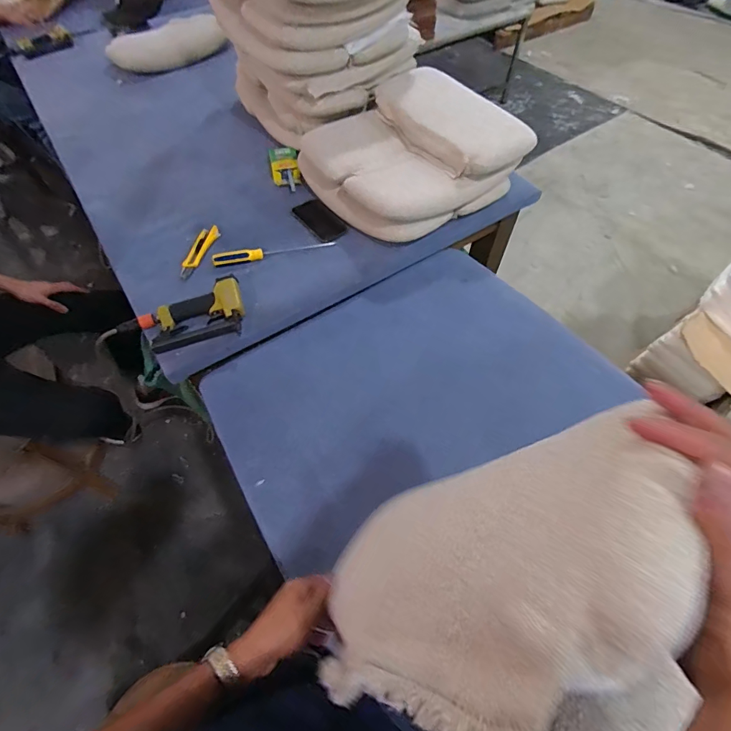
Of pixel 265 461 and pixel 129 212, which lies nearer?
pixel 265 461

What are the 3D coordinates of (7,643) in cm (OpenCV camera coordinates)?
(-113.6, 88.3, 130.8)

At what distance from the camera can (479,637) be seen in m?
0.25

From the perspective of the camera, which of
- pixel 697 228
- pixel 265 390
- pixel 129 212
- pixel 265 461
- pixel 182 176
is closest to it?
pixel 265 461

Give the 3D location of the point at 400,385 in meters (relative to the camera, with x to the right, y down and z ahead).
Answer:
(0.071, 0.040, 0.848)

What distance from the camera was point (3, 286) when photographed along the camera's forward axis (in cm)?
132.0

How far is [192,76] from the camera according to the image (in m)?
1.44

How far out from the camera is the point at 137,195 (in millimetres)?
1144

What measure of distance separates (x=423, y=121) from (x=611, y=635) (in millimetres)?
1079

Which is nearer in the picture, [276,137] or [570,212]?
[276,137]

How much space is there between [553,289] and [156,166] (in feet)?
5.48

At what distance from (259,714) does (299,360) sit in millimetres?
585

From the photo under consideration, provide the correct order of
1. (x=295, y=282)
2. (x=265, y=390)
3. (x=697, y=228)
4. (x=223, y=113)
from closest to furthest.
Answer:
(x=265, y=390)
(x=295, y=282)
(x=223, y=113)
(x=697, y=228)

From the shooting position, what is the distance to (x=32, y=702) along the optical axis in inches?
47.25

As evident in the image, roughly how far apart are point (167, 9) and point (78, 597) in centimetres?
238.9

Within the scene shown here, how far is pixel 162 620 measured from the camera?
1302mm

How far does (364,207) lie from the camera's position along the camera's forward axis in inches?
35.96

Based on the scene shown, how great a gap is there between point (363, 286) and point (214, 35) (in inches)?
47.31

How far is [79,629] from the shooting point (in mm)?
1322

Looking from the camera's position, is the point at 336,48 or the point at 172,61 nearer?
the point at 336,48

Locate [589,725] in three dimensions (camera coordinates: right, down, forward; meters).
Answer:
(0.147, 0.237, 0.271)

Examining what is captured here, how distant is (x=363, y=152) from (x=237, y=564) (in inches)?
51.00

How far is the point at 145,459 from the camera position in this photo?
1.60m
